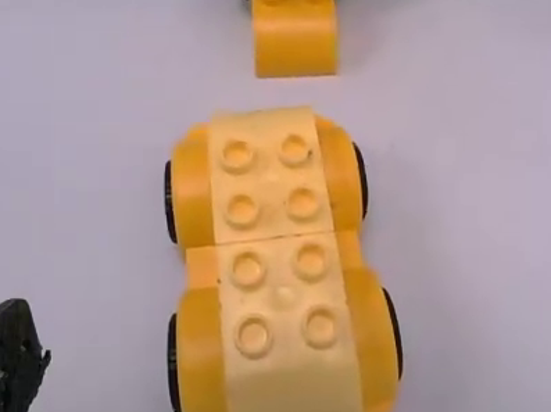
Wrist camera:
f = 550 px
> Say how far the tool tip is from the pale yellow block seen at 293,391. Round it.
2 inches in a straight line.
